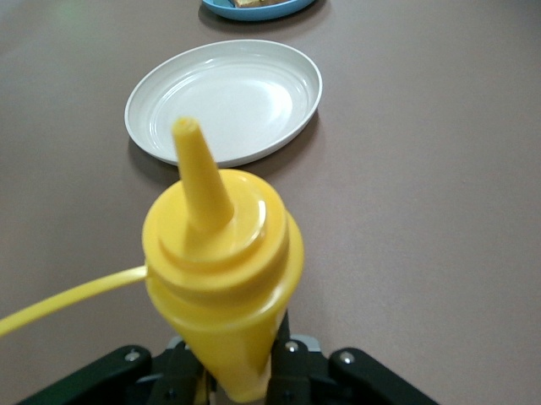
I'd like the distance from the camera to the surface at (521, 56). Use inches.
Somewhere near 13.5 in.
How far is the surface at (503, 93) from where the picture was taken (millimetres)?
Approximately 314 mm.
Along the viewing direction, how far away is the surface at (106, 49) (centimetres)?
The camera is 45.8 cm from the surface at (106, 49).
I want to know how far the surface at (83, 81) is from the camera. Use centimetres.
I'd estimate 41.4 cm.
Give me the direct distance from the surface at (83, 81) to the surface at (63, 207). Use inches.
8.2 in
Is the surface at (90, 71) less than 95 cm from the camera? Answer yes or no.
yes
